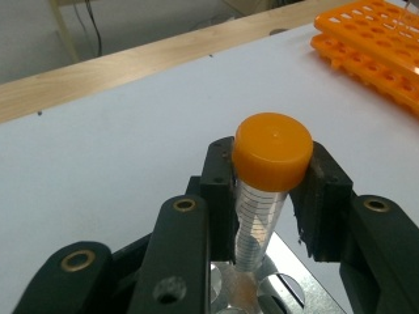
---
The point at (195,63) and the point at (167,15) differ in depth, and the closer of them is the point at (195,63).
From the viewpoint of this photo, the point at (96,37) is 142.5 centimeters away.
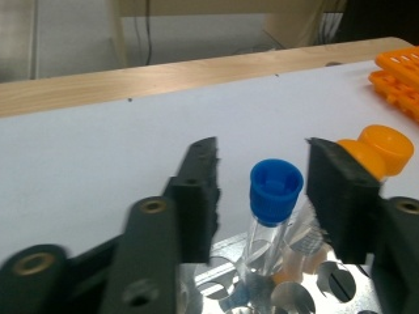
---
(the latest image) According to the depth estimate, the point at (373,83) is 37.0 centimeters from the camera.
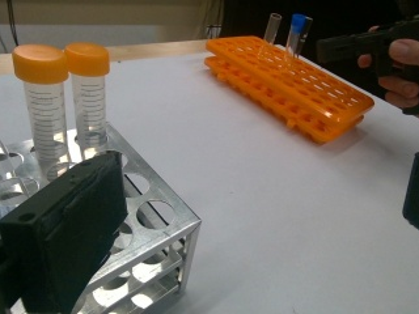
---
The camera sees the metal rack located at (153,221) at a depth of 14.5 centimeters.
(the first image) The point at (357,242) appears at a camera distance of 6.5 centimeters.
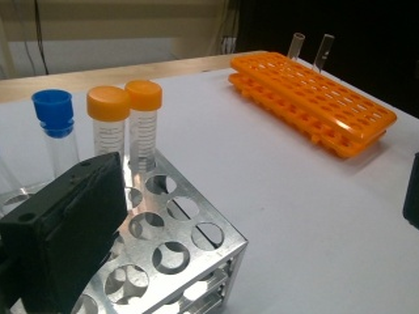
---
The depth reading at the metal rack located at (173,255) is 14.9 centimeters.
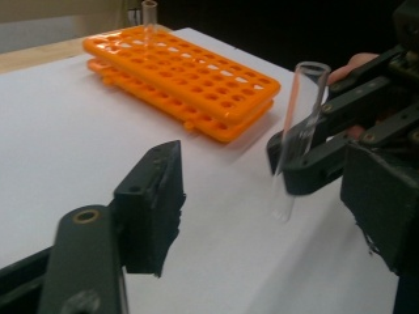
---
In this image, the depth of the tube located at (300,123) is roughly 13.5 centimeters.
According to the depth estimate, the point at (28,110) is 33.9 centimeters from the camera.
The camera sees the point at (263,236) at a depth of 24.8 centimeters.
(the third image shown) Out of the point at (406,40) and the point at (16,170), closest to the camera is the point at (16,170).
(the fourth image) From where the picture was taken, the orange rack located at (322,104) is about 37.6 centimeters away.
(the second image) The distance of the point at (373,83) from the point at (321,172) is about 35.5 centimeters.
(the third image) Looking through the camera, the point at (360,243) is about 24.8 centimeters away.
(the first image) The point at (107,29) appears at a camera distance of 178.6 centimeters.
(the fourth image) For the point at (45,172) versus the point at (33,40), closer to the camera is the point at (45,172).
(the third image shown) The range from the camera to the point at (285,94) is 35.9 centimeters.
